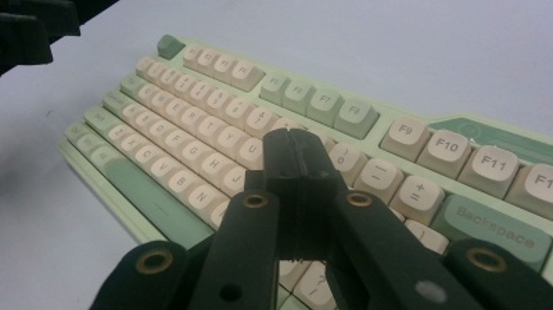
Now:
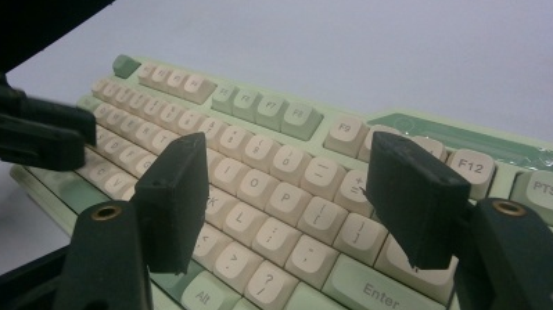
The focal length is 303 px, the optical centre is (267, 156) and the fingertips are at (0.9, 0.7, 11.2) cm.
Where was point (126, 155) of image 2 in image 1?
[172, 139]
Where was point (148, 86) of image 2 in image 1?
[193, 69]
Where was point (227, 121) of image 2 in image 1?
[277, 112]
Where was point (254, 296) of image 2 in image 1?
[305, 296]
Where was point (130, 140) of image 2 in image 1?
[175, 124]
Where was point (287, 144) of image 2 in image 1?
[341, 142]
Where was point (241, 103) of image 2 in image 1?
[293, 94]
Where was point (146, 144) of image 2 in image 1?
[191, 129]
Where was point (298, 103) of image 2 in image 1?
[354, 99]
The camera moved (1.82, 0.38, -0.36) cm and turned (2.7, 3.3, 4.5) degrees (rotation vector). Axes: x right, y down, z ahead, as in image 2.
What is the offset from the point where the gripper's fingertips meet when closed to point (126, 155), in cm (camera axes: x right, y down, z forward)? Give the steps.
Match in image 1: (172, 139)
Lens distortion: small
Without the rotation = (172, 139) rotated by (-2.7, -3.3, -4.5) degrees = (152, 161)
Parallax in x = 152 − 126 = 26 px
Pixels from centre = 152 − 267 = -115 px
Depth = (focal length × move right − pixels from centre × move ahead) ÷ parallax = (303 × 1.82 − (-115) × (-0.36)) ÷ 26 = (551.46 − 41.4) ÷ 26 = 510.06 ÷ 26 = 19.6 cm
Right of the camera = (x − centre x) × depth ÷ focal length = (126 − 267) × 19.6 ÷ 303 = -9.1 cm
Down from the camera = (y − centre y) × depth ÷ focal length = (155 − 156) × 19.6 ÷ 303 = -0.1 cm
From the fingertips = (right, down, depth) − fingertips = (-9.1, -0.1, 19.6) − (0.9, 0.7, 11.2) = (-10.0, -0.8, 8.4) cm
Between the fingers? no
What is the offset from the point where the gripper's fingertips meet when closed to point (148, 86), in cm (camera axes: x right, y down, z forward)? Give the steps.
Match in image 1: (193, 69)
Lens distortion: small
Without the rotation = (193, 69) rotated by (-2.7, -3.3, -4.5) degrees = (169, 90)
Parallax in x = 169 − 148 = 21 px
Pixels from centre = 169 − 267 = -98 px
Depth = (focal length × move right − pixels from centre × move ahead) ÷ parallax = (303 × 1.82 − (-98) × (-0.36)) ÷ 21 = (551.46 − 35.28) ÷ 21 = 516.18 ÷ 21 = 24.6 cm
Right of the camera = (x − centre x) × depth ÷ focal length = (148 − 267) × 24.6 ÷ 303 = -9.7 cm
Down from the camera = (y − centre y) × depth ÷ focal length = (86 − 156) × 24.6 ÷ 303 = -5.7 cm
From the fingertips = (right, down, depth) − fingertips = (-9.7, -5.7, 24.6) − (0.9, 0.7, 11.2) = (-10.6, -6.4, 13.4) cm
Between the fingers? no
